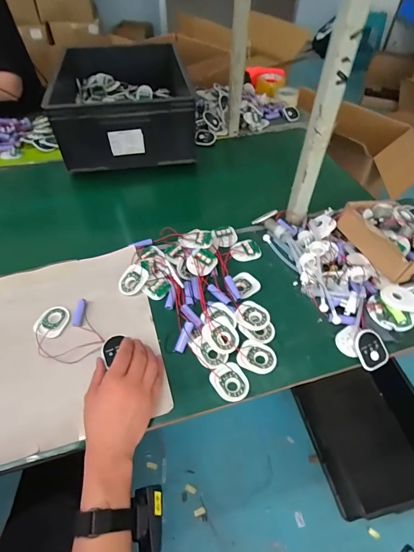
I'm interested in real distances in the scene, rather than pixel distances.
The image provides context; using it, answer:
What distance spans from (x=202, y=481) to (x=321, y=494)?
392 mm

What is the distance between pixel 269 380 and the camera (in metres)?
0.50

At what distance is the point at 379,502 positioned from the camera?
41.91 inches

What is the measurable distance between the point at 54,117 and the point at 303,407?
3.979 feet

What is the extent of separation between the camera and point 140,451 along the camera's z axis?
1.16 m

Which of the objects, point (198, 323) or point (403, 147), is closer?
point (198, 323)

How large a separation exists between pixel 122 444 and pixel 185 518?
2.737ft

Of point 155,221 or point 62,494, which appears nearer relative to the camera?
point 62,494

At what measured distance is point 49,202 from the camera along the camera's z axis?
93.4 centimetres

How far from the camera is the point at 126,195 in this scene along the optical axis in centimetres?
95.4

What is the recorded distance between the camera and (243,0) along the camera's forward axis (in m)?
0.80

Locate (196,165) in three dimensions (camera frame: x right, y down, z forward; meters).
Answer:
(-0.028, -0.304, 0.919)

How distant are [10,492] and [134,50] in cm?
124.6

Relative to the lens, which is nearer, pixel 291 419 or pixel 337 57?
pixel 337 57

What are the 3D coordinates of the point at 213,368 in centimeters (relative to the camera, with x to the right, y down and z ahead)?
(1.0, 14.1, 51.4)

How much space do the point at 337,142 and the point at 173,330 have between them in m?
1.25

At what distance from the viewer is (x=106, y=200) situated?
0.95 meters

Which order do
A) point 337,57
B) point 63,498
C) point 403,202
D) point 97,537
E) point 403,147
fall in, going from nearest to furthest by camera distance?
1. point 97,537
2. point 337,57
3. point 63,498
4. point 403,202
5. point 403,147

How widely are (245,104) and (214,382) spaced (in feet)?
3.23

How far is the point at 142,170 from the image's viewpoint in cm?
92.7

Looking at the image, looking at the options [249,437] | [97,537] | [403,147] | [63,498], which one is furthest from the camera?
[403,147]

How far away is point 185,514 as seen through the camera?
1060 mm

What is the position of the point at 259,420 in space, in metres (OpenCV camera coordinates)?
(0.191, 0.529, 1.223)
